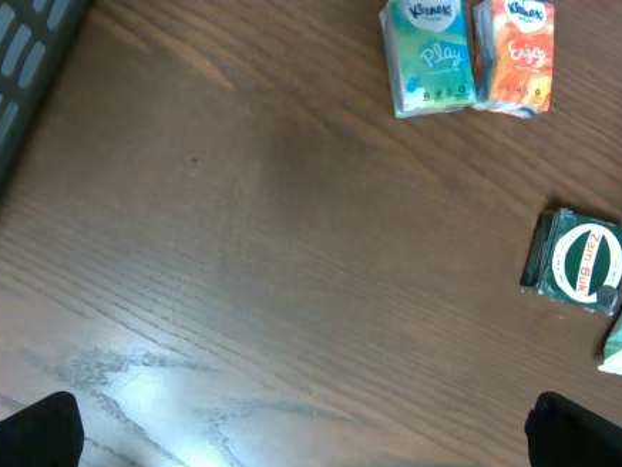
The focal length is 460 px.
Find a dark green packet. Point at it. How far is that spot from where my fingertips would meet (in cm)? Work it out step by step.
Where the fingertips would meet: at (296, 421), depth ≈ 9.5 cm
Dark green packet: at (577, 262), depth ≈ 32.4 cm
Ahead = object depth - fingertip depth = 32.4 - 9.5 = 22.9 cm
Right of the fingertips ≈ 19.6 cm
Down from the fingertips ≈ -3.0 cm
Total distance = sqrt(ahead^2 + right^2 + down^2) = sqrt(22.9^2 + 19.6^2 + (-3.0)^2) = 30.3 cm
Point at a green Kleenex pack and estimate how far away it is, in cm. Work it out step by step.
Position in the image: (426, 27)
Edges: (387, 60), (469, 49)
Size in pixels = sqrt((469 - 387)^2 + (60 - 49)^2) = 83 px
Physical size ≈ 5.3 cm
Depth = focal length * physical size / size in pixels = 460 * 5.3 / 83 = 29.4 cm
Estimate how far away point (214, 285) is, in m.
0.319
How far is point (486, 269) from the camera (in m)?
0.341
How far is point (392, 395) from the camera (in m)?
0.336
